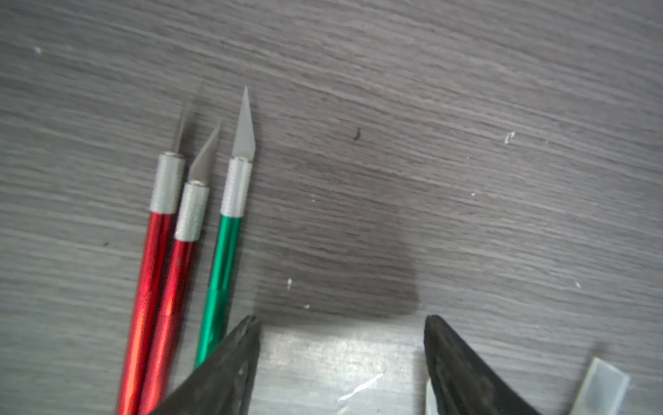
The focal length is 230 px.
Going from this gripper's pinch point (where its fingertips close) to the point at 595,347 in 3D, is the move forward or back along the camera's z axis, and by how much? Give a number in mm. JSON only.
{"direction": "forward", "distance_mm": 18}

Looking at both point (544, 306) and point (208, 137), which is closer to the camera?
point (208, 137)

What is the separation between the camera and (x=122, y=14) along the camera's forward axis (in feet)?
0.27

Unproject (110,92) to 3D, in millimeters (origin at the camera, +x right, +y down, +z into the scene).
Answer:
(-82, -36, 83)

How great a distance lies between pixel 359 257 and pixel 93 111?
111 mm

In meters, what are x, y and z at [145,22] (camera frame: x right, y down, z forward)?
(-0.069, -0.059, 0.083)

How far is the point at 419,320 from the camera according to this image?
10.3cm

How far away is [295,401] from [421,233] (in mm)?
87

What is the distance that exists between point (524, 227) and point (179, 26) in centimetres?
16.0

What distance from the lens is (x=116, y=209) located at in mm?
86

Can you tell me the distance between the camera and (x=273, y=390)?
0.10m

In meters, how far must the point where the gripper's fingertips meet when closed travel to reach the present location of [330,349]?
0.01

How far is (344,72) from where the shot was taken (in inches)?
3.60

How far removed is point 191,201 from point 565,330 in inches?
6.88

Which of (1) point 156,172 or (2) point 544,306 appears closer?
(1) point 156,172

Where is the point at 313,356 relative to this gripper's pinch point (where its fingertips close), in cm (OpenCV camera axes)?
(-1.0, 1.2, 0.3)

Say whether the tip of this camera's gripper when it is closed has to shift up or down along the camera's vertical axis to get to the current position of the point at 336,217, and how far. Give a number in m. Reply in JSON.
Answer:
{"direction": "up", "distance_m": 0.044}

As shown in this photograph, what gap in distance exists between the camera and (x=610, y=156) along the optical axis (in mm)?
106

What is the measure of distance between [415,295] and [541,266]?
0.199 ft

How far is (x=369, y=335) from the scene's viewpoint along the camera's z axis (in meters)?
0.10

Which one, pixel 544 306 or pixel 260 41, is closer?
pixel 260 41

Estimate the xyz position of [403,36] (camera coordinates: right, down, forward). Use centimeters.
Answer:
(2.6, -6.1, 9.3)

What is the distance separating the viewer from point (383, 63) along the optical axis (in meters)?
0.09

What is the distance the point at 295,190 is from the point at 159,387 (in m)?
0.09

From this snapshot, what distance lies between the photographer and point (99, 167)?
85 millimetres
